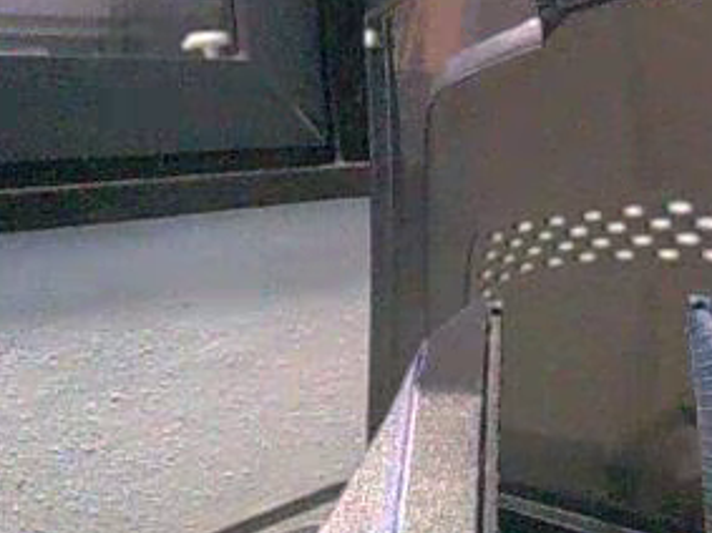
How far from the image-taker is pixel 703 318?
0.101 m

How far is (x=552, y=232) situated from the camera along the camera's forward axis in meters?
0.460

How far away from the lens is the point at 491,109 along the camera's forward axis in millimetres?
487

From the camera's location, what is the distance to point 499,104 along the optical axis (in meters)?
0.483

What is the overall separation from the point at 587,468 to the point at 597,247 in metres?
0.097

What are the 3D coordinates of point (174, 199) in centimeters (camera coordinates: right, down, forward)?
(-11.6, -4.5, 68.8)

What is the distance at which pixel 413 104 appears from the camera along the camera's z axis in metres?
0.537

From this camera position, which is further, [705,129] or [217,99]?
[217,99]

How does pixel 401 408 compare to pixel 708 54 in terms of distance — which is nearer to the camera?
pixel 401 408

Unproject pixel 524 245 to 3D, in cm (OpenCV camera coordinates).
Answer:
(8.0, -1.0, 47.5)

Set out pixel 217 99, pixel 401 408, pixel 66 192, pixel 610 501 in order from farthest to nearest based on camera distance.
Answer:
pixel 217 99
pixel 66 192
pixel 610 501
pixel 401 408

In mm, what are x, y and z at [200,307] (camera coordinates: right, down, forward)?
(-101, 26, 702)

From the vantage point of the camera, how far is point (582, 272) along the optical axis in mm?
446

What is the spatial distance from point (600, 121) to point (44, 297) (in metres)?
0.364

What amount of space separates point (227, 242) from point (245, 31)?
16.2 centimetres

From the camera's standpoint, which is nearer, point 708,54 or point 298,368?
point 708,54

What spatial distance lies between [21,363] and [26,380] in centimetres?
1.1

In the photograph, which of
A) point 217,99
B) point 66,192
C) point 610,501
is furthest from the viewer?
point 217,99

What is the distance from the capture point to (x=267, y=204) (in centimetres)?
73.0

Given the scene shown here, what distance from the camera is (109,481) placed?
26.17 inches

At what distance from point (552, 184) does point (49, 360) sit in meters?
0.339

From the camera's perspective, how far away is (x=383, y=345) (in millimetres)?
562

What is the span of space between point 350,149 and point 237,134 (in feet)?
0.297
